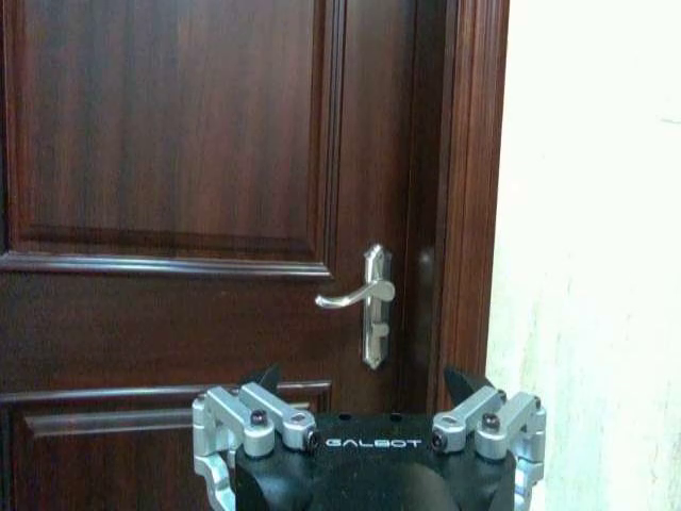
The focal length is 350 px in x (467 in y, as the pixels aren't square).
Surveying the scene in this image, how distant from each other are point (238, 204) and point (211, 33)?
17.3 centimetres

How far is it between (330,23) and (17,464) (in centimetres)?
59.7

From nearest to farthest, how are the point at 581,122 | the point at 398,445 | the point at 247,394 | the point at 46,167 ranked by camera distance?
the point at 398,445 < the point at 247,394 < the point at 46,167 < the point at 581,122

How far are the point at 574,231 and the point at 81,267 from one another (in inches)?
26.30

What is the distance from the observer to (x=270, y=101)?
47.8 centimetres

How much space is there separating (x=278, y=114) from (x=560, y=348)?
475 mm

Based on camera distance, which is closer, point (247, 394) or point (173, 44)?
point (247, 394)

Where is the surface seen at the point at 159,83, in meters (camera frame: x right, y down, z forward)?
(-0.244, -0.171, 0.446)

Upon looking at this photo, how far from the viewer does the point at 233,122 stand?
1.540 feet

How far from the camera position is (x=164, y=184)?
0.454 metres

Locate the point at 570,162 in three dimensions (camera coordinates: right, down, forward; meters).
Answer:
(0.316, -0.102, 0.485)

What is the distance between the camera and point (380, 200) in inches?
20.45

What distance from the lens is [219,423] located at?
0.153 metres

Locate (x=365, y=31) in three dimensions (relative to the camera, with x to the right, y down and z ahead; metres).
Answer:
(0.027, -0.247, 0.500)

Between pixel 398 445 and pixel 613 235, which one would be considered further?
pixel 613 235

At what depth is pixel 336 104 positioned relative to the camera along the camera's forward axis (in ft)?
1.633

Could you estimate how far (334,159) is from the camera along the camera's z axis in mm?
502

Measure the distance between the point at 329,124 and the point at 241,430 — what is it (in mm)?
417

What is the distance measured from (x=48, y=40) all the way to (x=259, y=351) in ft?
1.269

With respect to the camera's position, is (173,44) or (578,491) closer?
(173,44)

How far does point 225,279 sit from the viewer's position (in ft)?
1.567

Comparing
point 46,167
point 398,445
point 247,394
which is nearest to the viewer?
point 398,445

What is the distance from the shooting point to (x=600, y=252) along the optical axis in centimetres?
50.5
